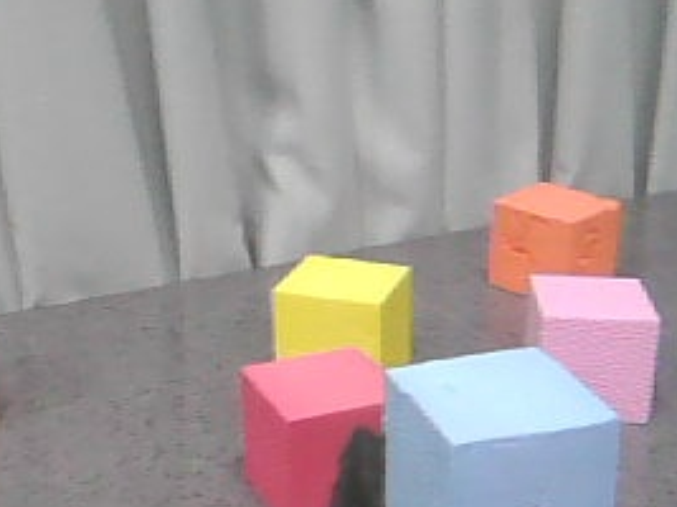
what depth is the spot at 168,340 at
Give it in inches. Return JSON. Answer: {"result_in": 29.7}
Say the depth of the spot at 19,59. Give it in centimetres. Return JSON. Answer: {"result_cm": 74.8}
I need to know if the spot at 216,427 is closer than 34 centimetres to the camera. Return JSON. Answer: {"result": false}
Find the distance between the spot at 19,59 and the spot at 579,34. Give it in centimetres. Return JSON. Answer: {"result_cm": 42.6}
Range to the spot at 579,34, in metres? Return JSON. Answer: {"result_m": 0.952}
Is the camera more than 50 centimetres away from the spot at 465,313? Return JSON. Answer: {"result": true}
